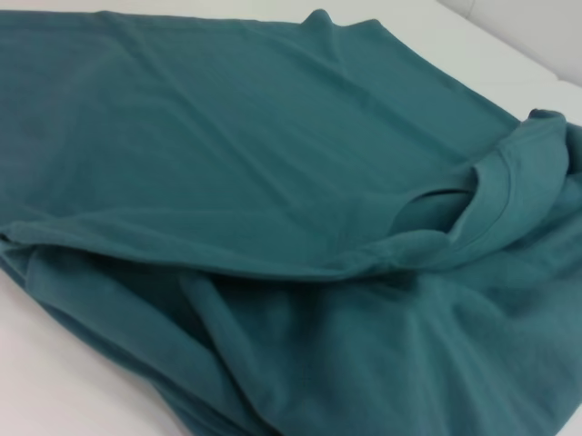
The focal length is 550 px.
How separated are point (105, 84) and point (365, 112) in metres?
0.203

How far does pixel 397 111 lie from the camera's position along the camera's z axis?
47.6 cm

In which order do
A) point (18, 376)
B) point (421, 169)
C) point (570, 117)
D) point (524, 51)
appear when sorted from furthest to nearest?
point (524, 51)
point (570, 117)
point (421, 169)
point (18, 376)

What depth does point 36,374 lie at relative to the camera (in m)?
0.198

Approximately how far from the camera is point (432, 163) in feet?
1.373

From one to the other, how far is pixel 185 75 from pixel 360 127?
5.43 inches

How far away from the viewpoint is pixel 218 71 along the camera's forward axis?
1.412ft

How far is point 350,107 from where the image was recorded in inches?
17.85

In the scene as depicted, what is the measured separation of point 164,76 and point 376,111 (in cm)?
17.5

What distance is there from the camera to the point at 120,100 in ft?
1.167

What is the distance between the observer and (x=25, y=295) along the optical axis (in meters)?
0.226

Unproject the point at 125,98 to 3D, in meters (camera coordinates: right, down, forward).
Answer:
(-0.103, -0.080, 0.359)

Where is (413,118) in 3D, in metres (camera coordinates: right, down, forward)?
(0.109, -0.088, 0.473)

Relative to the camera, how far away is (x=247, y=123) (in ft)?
1.250

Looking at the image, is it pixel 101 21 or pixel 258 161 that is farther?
pixel 101 21

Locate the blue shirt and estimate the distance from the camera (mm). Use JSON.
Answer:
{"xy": [255, 154], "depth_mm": 354}

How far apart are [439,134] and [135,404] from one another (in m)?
0.346

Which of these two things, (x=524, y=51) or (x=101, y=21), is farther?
(x=524, y=51)
